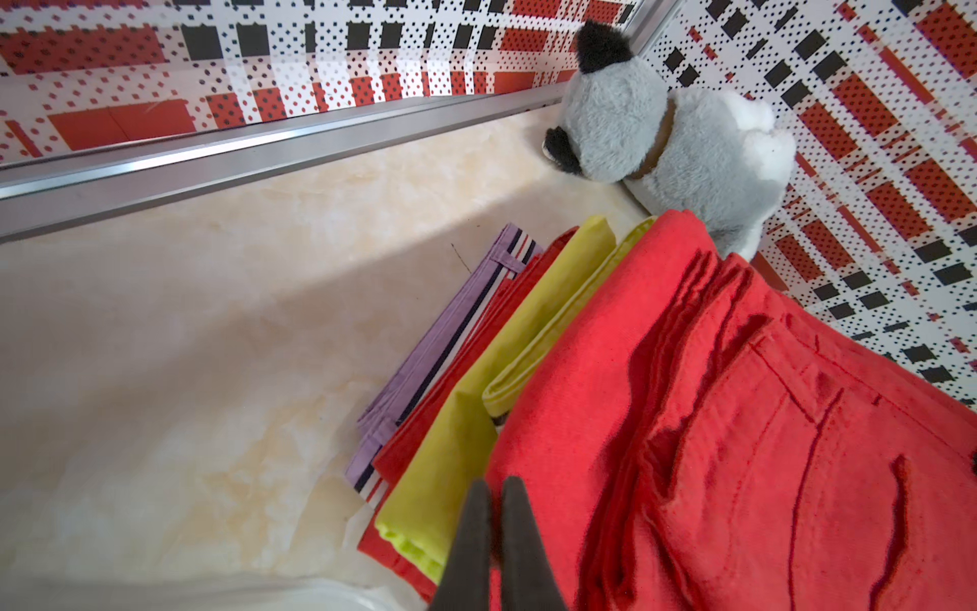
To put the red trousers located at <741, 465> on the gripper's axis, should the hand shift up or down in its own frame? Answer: For pointing at the red trousers located at <741, 465>, the required vertical shift in the tool frame is down.
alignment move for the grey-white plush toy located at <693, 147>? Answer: The gripper is lined up with the grey-white plush toy located at <693, 147> once it moves 193 mm right and 64 mm up.
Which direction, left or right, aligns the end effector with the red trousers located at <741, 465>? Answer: To reach the red trousers located at <741, 465>, the hand has to go right.
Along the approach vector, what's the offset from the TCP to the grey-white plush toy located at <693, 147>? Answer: The approach depth from the fingertips to the grey-white plush toy located at <693, 147> is about 290 mm.
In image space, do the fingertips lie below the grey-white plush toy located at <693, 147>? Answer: Yes.
